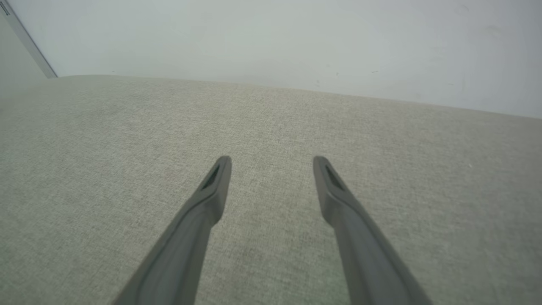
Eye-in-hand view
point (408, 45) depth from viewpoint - 0.36 m.
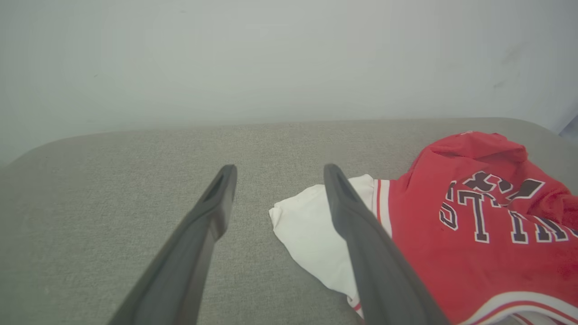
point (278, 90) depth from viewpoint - 0.53 m.
